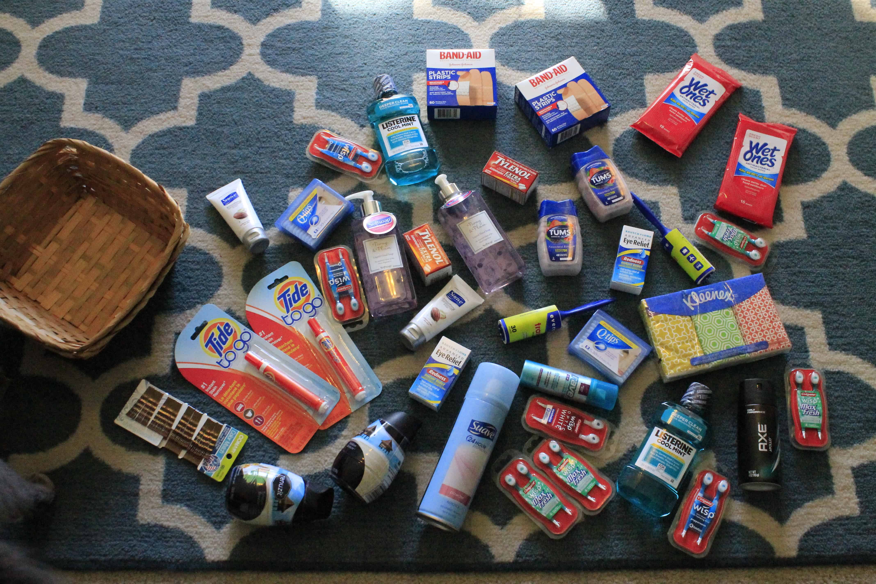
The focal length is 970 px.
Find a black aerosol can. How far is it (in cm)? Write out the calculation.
Location: (758, 437)
Opposite edges: (755, 379), (760, 489)
Apparent size = sqrt((760 - 755)^2 + (489 - 379)^2) = 110 px
Actual size: about 14.0 cm
Depth = focal length * actual size / apparent size = 970 * 14.0 / 110 = 123.5 cm
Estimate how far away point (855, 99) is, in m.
1.437
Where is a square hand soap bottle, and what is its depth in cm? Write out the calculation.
Location: (382, 259)
Opposite edges: (364, 191), (395, 313)
Apparent size = sqrt((395 - 364)^2 + (313 - 191)^2) = 126 px
Actual size: about 17.1 cm
Depth = focal length * actual size / apparent size = 970 * 17.1 / 126 = 131.6 cm
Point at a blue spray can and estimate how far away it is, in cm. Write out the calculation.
Location: (468, 446)
Opposite edges: (436, 525), (501, 366)
Apparent size = sqrt((501 - 436)^2 + (525 - 366)^2) = 172 px
Actual size: about 21.6 cm
Depth = focal length * actual size / apparent size = 970 * 21.6 / 172 = 121.8 cm
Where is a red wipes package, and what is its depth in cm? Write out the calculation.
Location: (755, 170)
Opposite edges: (743, 218), (767, 123)
Apparent size = sqrt((767 - 743)^2 + (218 - 123)^2) = 98 px
Actual size: about 13.9 cm
Depth = focal length * actual size / apparent size = 970 * 13.9 / 98 = 137.6 cm
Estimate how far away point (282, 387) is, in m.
1.261
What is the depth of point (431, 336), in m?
1.293
